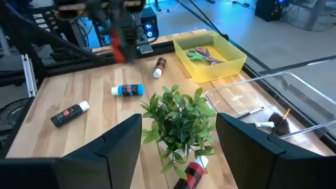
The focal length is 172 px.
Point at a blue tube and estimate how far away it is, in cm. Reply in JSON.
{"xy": [128, 89], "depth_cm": 53.0}
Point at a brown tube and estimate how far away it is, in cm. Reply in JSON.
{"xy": [158, 67], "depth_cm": 61.0}
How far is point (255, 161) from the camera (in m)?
0.07
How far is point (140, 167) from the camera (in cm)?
37.1
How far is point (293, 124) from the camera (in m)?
0.42
